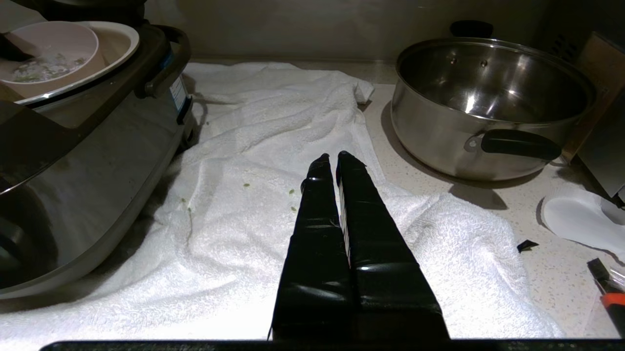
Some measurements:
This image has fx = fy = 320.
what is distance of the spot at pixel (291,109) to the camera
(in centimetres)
52.8 centimetres

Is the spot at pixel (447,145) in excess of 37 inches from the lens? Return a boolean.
False

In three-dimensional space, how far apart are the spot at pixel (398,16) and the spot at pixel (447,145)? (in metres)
0.315 metres

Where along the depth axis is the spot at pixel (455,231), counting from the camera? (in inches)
11.3 inches

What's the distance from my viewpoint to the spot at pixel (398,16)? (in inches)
23.1 inches

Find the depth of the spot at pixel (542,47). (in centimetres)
55.9 centimetres

